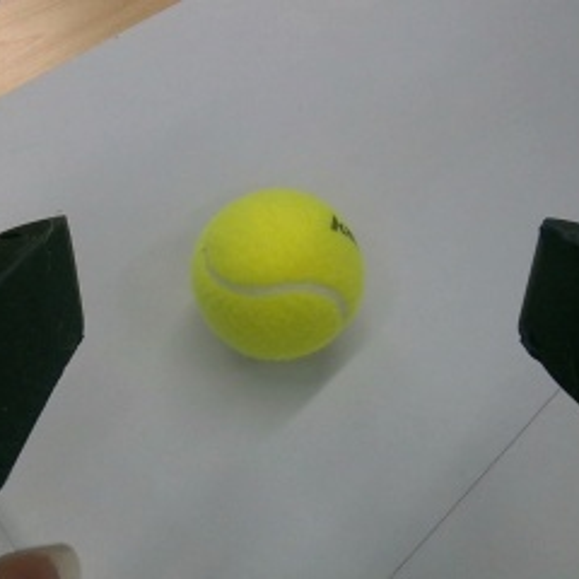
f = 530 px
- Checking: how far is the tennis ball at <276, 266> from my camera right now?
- 17.4 centimetres.
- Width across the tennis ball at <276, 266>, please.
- 6.1 centimetres.
